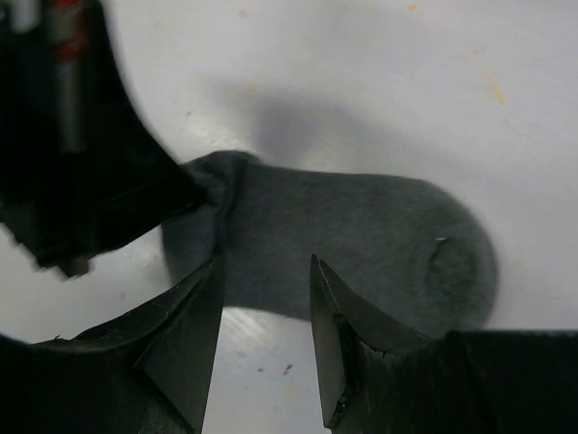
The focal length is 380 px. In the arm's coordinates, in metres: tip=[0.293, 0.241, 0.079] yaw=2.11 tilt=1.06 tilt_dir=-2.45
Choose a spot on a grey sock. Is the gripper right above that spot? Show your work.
Grey sock: at (402, 242)
Where the gripper would land: (301, 271)
Error right in the image ≈ 0.055 m
Error up in the image ≈ 0.015 m
Image right, in the arm's axes = (cos(yaw), sin(yaw)) = (cos(2.11), sin(2.11)) = (-0.513, 0.858)
Image up, in the arm's axes = (-sin(yaw), cos(yaw)) = (-0.858, -0.513)
Move = error right × image right + error up × image up = 0.055 × (-0.513, 0.858) + 0.015 × (-0.858, -0.513) = (-0.041, 0.039) m
Goal = tip + move = (0.293, 0.241) + (-0.041, 0.039) = (0.252, 0.280) m
Distance to move = √((-0.041)² + 0.039²) = 0.057 m
Lined up (within 0.02 m)? 0.057 ≥ 0.02, so no
